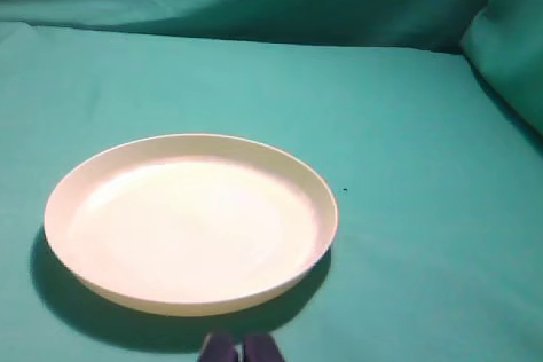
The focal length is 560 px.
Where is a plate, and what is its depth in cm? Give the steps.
Location: (190, 220)
Endpoints: (44, 225), (337, 225)
Apparent span = 337 - 44 = 293 px
Actual span ~ 17.6 cm
Distance from the camera = focal length * actual span / apparent span = 560 * 17.6 / 293 = 33.6 cm
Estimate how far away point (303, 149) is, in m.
0.458
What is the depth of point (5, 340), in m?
0.288
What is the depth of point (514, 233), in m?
0.378
